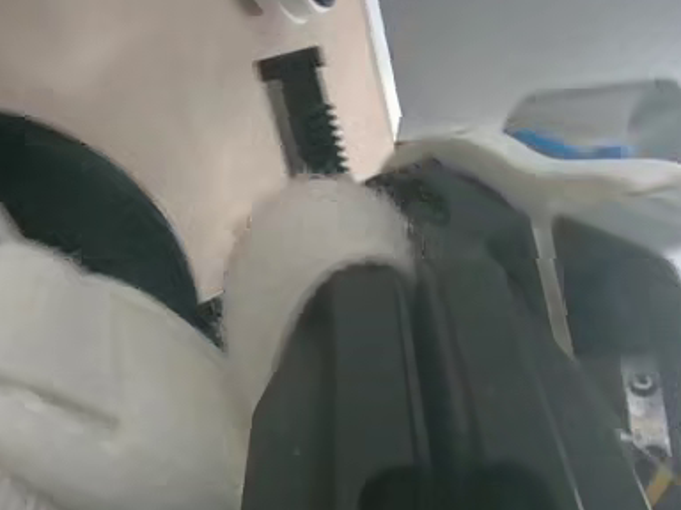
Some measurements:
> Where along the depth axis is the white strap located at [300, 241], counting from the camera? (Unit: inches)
Estimated at 3.5 inches.
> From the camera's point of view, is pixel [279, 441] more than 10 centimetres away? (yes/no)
No
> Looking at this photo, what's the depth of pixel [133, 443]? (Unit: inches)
Its depth is about 2.8 inches.
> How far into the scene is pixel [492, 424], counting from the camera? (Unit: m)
Approximately 0.060 metres.
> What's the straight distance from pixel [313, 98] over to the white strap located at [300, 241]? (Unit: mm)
Estimated: 57 millimetres.
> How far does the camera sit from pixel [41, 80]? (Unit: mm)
Estimated at 148 millimetres.
